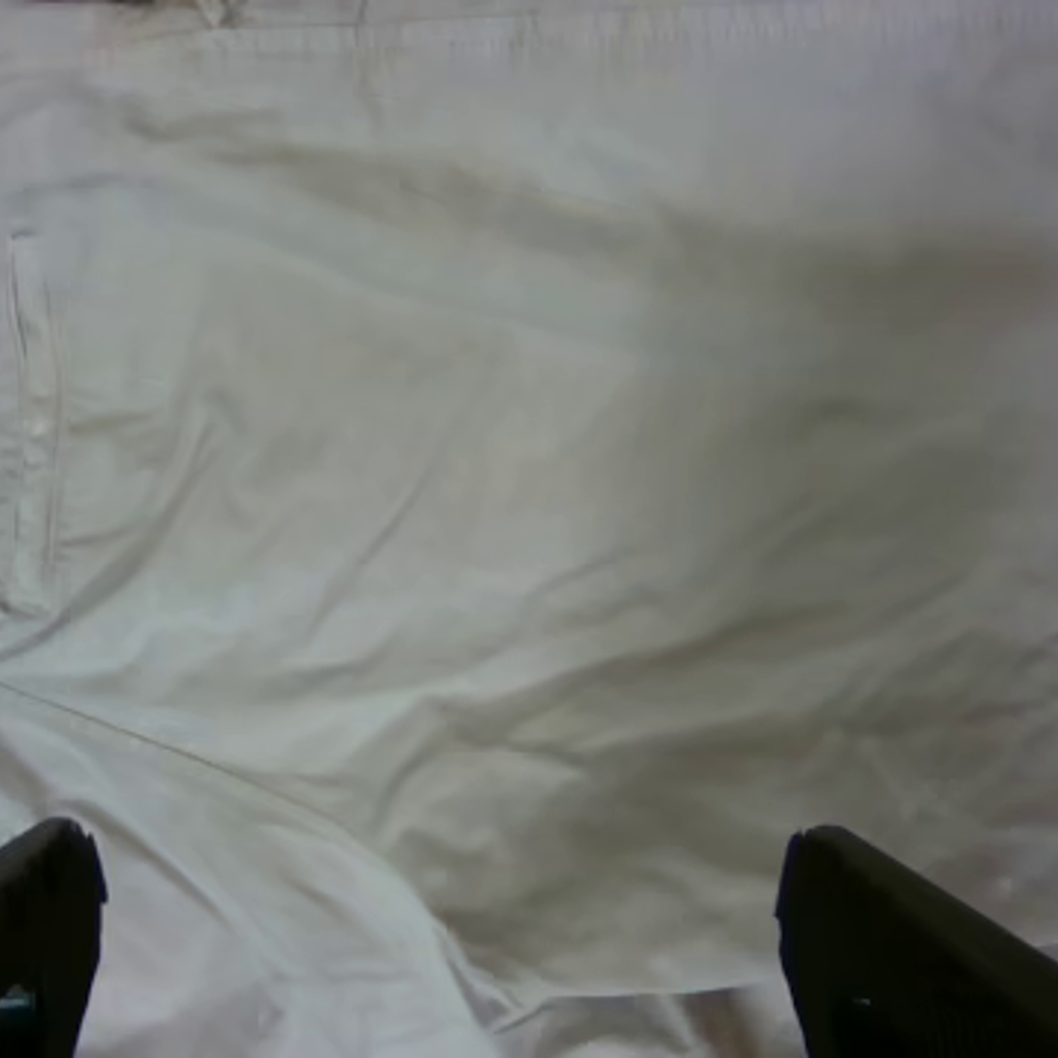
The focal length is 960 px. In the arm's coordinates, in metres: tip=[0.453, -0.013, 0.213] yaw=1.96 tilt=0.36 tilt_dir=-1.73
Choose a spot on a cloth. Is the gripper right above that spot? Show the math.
Cloth: at (612, 439)
Where the gripper would land: (655, 473)
Error right in the picture ~ -0.014 m
Error up in the picture ~ 0.010 m
Picture right, in the arm's axes = (cos(yaw), sin(yaw)) = (cos(1.96), sin(1.96)) = (-0.379, 0.925)
Picture up, in the arm's axes = (-sin(yaw), cos(yaw)) = (-0.925, -0.379)
Move = error right * picture right + error up * picture up = -0.014 * (-0.379, 0.925) + 0.010 * (-0.925, -0.379) = (-0.004, -0.017) m
Goal = tip + move = (0.453, -0.013) + (-0.004, -0.017) = (0.449, -0.030) m
Length of the move = sqrt((-0.004)**2 + (-0.017)**2) = 0.017 m
Lined up (within 0.02 m)? 0.017 < 0.02, so yes
